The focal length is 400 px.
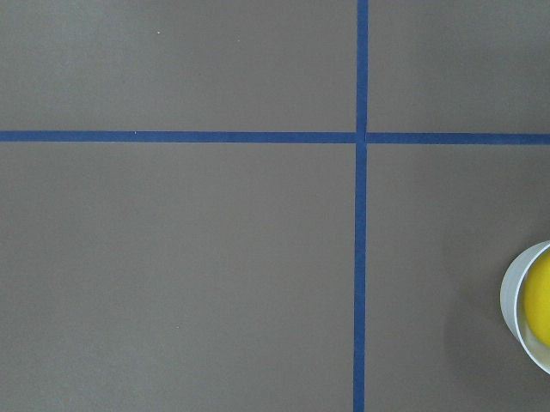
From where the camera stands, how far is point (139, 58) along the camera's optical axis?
36.7 cm

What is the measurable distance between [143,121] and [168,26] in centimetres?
9.0

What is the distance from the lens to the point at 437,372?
35.6cm

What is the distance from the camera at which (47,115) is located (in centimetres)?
37.0

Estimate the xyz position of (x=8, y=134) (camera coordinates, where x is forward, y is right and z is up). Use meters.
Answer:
(0.371, -0.249, 0.069)

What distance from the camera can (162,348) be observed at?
0.365 m

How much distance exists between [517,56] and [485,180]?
4.53 inches

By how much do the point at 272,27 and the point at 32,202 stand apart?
0.274m

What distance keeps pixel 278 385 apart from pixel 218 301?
9.3cm

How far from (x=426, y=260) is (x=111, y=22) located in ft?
1.182

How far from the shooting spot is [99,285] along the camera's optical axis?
0.368 m

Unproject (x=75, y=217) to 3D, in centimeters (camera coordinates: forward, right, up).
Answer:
(36.9, -18.5, -0.9)

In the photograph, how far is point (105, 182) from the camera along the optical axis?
36.8 centimetres

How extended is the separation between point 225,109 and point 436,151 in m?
0.193

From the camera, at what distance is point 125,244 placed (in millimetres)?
367

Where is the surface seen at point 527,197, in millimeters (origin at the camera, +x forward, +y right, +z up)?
(354, 224, 9)

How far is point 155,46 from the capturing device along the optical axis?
0.367m

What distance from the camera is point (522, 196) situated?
354mm
